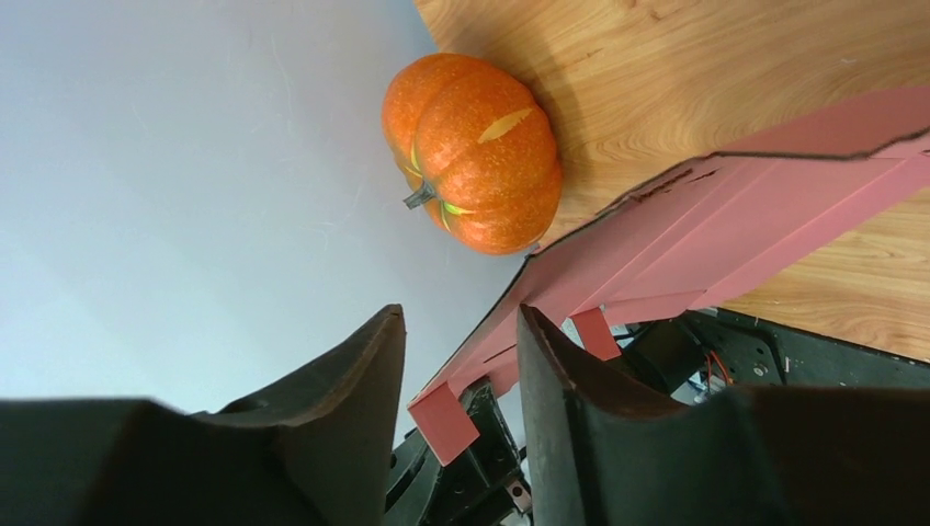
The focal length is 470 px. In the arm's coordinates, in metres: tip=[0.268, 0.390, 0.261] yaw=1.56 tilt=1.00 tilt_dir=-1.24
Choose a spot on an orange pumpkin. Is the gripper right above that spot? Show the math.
Orange pumpkin: at (469, 137)
Going straight down, the gripper lands at: (918, 1)
Offset right in the image ≈ -0.177 m
Offset up in the image ≈ -0.195 m
Image right, in the arm's axes = (cos(yaw), sin(yaw)) = (cos(1.56), sin(1.56)) = (0.011, 1.000)
Image up, in the arm's axes = (-sin(yaw), cos(yaw)) = (-1.000, 0.011)
Move = offset right × image right + offset up × image up = -0.177 × (0.011, 1.000) + (-0.195) × (-1.000, 0.011) = (0.193, -0.179) m
New position = tip + move = (0.268, 0.390) + (0.193, -0.179) = (0.461, 0.211) m
Length of the move = √(0.193² + (-0.179)²) = 0.263 m
Lined up (within 0.02 m)? 0.263 ≥ 0.02, so no
